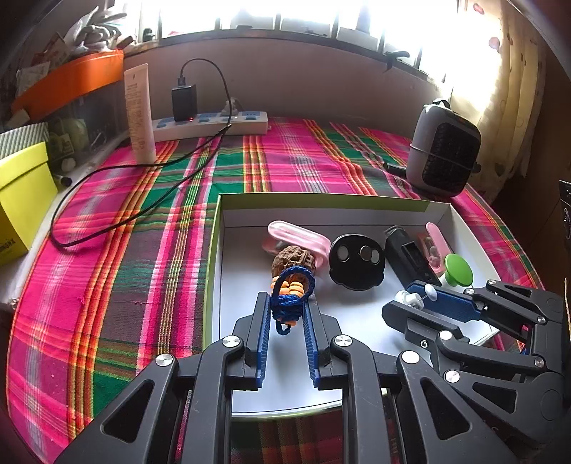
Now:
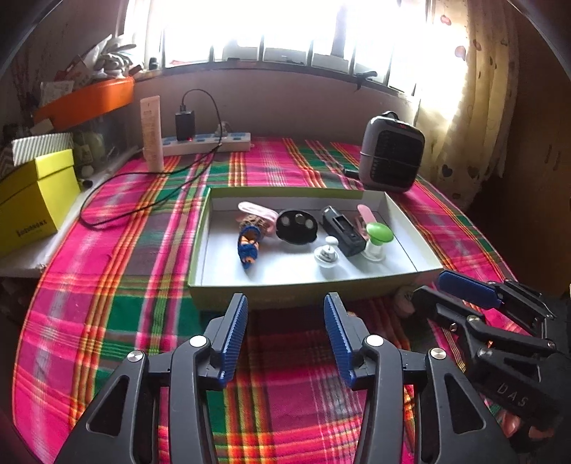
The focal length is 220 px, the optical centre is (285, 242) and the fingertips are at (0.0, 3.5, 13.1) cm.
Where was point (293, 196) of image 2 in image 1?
[340, 208]
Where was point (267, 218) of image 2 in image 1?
[316, 249]
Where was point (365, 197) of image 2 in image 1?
[428, 210]
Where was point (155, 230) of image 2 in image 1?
[140, 261]
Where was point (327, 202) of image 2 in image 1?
[385, 216]
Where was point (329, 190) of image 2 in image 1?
[385, 200]
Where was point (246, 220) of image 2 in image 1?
[285, 257]
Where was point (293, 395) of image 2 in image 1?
out of view
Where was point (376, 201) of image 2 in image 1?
[437, 214]
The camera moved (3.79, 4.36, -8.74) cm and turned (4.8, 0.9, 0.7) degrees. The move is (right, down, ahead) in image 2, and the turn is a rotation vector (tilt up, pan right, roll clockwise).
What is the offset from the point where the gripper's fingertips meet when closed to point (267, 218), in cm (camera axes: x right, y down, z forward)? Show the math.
Match in image 1: (316, 249)
Lens distortion: small
With the camera's turn undone = (316, 249) rotated by (-4.8, -0.9, -0.7) degrees = (313, 267)
Shift in y = 267 - 218 = 49 px
Pixels from centre = 267 - 242 = 25 px
Depth = (focal length × move down - pixels from centre × move ahead) / shift = (220 × 4.36 - 25 × (-8.74)) / 49 = (959.2 - (-218.5)) / 49 = 1177.7 / 49 = 24.0 cm
Right of the camera = (x - centre x) × depth / focal length = (267 - 285) × 24.0 / 220 = -2.0 cm
Down from the camera = (y - centre y) × depth / focal length = (218 - 242) × 24.0 / 220 = -2.6 cm
From the fingertips = (right, down, depth) - fingertips = (-2.0, -2.6, 24.0) - (0.0, 3.5, 13.1) = (-2.0, -6.1, 10.9) cm
Between the fingers? no
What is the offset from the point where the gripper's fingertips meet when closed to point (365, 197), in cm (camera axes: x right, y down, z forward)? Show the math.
Match in image 1: (428, 210)
Lens distortion: too large to triangulate
Estimated depth ≈ 29.0 cm
Right of the camera ≈ 11.2 cm
Down from the camera ≈ -6.3 cm
From the fingertips = (right, down, depth) - fingertips = (11.2, -6.3, 29.0) - (0.0, 3.5, 13.1) = (11.2, -9.8, 15.9) cm
Between the fingers? no
